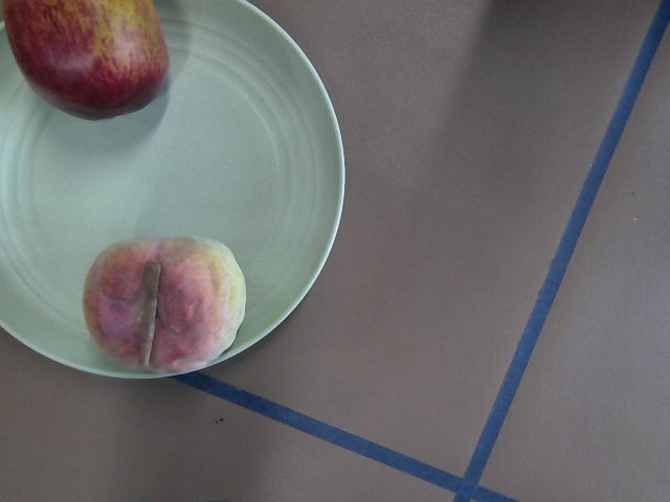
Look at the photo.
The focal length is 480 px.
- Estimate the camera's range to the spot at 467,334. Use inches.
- 11.9in
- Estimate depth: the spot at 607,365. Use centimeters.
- 30.6cm
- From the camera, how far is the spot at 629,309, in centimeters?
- 30.7cm
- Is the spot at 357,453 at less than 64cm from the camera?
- yes
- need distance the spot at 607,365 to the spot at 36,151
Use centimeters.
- 37.3cm
